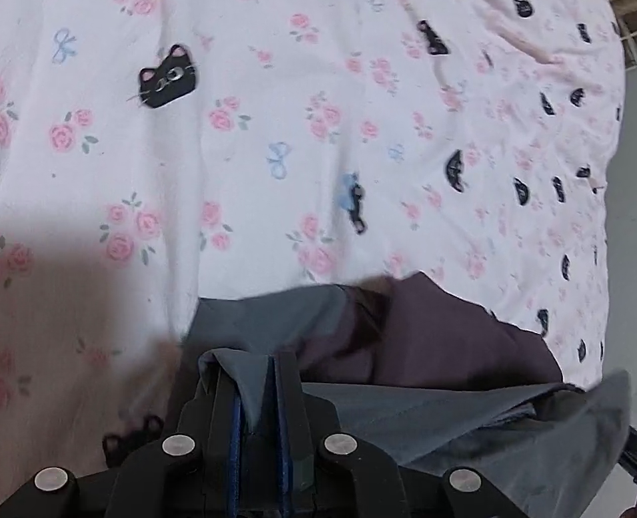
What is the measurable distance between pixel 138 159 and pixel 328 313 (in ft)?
0.341

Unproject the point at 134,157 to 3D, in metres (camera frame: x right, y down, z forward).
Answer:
(-0.074, -0.042, 0.151)

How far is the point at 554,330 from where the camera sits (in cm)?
40.3

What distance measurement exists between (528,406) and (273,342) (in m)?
0.132

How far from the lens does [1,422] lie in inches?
4.17

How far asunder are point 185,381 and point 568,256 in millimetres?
491

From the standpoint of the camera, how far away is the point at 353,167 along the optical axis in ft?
0.729

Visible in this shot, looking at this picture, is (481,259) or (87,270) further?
(481,259)

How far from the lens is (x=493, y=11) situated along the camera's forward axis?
0.398m

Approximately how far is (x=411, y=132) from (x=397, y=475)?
0.236 metres

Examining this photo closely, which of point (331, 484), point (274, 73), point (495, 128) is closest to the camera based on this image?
point (331, 484)

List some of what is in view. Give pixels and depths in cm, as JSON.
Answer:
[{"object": "pink bed sheet", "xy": [129, 91], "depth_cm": 15.2}, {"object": "grey garment", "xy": [469, 424], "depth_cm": 14.2}]

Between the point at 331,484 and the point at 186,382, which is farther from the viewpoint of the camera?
the point at 186,382

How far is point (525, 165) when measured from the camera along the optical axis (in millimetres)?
395

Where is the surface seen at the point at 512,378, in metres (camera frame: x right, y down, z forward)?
(0.107, 0.063, 0.197)

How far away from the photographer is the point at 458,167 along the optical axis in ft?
0.965

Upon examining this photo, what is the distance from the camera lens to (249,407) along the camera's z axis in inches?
3.76

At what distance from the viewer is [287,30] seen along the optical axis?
0.696 ft
